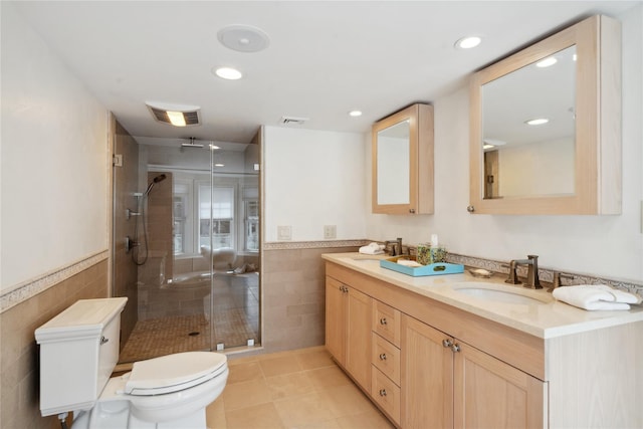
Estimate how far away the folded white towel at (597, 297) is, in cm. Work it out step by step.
Edge pixels: (553, 297), (640, 297)
Real span ≈ 31.5 cm
Span in pixels = 640 - 553 = 87 px
Focal length ≈ 310 px
Distance from the camera = focal length · real span / span in pixels = 310 · 31.5 / 87 = 112.2 cm
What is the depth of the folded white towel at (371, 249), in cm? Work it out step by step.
Edge pixels: (358, 248), (383, 248)
Real span ≈ 21.8 cm
Span in pixels = 383 - 358 = 25 px
Distance from the camera = focal length · real span / span in pixels = 310 · 21.8 / 25 = 270.3 cm
